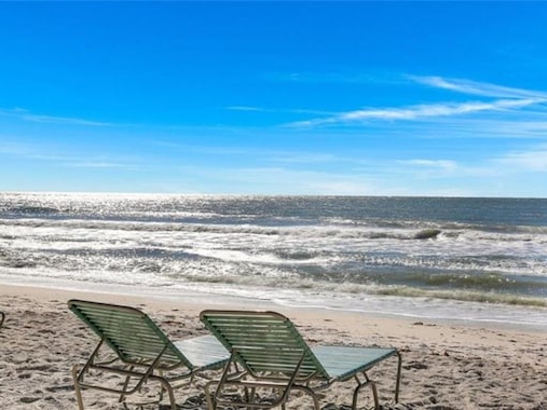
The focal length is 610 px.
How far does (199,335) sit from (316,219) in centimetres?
4423

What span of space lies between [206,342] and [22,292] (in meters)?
8.37

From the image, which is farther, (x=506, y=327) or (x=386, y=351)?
(x=506, y=327)

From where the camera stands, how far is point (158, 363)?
11.9 ft

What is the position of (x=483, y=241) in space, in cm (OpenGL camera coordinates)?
(962, -166, -2841)

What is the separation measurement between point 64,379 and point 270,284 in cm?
935

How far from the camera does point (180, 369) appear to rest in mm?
5538

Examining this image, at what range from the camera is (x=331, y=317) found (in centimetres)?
981

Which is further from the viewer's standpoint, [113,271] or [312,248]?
[312,248]

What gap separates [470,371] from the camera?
563cm

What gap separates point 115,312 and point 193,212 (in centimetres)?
6881

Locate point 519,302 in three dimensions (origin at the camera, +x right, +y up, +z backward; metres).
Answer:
(4.76, -1.89, -12.05)

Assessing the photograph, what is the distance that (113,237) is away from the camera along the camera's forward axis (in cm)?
2887

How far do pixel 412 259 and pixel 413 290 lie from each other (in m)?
7.35

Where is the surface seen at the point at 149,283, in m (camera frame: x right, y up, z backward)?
(-2.91, -1.83, -14.34)

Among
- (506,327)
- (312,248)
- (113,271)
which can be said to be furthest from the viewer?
(312,248)

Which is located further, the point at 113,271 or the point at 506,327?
the point at 113,271

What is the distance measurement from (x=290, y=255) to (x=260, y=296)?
9052mm

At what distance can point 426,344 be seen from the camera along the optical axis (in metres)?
7.37

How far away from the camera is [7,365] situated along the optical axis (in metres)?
5.40

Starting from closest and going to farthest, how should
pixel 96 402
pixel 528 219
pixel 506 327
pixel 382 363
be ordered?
1. pixel 96 402
2. pixel 382 363
3. pixel 506 327
4. pixel 528 219

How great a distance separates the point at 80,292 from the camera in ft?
40.5

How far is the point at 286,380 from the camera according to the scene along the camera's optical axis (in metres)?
3.70
